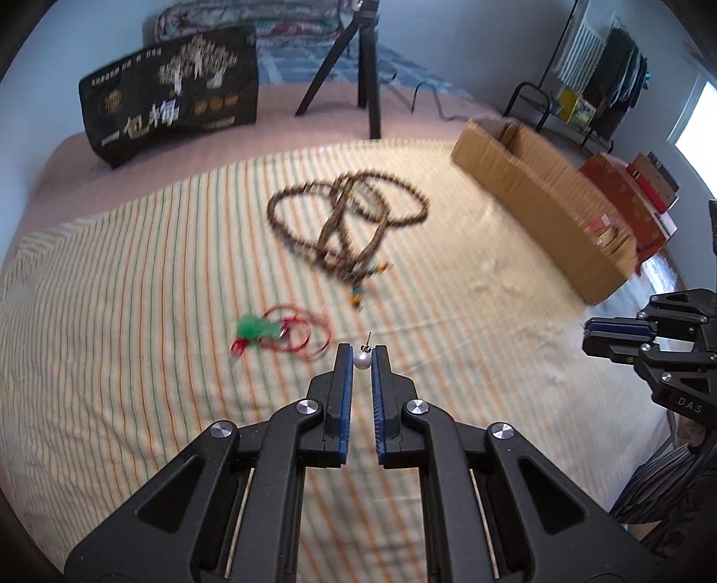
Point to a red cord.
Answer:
[307,345]

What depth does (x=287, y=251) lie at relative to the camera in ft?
0.65

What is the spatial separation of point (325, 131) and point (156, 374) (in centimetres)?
32.2

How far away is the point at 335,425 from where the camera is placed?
73 mm

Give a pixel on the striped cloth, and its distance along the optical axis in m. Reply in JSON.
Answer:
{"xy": [135, 314], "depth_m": 0.146}

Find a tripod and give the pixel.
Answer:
[363, 67]

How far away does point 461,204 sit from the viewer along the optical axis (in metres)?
0.27

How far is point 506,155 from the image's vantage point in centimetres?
23.7

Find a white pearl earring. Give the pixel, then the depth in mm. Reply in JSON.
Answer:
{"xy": [362, 360], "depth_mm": 118}

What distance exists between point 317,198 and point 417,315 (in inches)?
5.22

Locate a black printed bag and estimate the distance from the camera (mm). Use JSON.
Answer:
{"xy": [175, 108], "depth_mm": 218}

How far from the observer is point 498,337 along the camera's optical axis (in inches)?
7.50

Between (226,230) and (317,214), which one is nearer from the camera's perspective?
(226,230)

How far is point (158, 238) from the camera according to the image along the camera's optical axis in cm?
18.3

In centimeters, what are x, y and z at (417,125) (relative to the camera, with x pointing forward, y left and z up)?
(37.4, -9.0, 24.5)

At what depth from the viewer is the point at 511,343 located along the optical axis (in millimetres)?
189

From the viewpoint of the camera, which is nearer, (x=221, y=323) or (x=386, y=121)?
(x=221, y=323)

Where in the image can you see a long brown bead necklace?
(350, 224)

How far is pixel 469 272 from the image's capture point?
8.62 inches

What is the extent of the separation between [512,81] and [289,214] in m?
2.33

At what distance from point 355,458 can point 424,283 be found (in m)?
0.13

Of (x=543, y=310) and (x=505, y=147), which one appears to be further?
(x=505, y=147)

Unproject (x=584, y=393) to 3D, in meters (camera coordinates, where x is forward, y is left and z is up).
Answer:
(0.174, -0.205, -0.100)
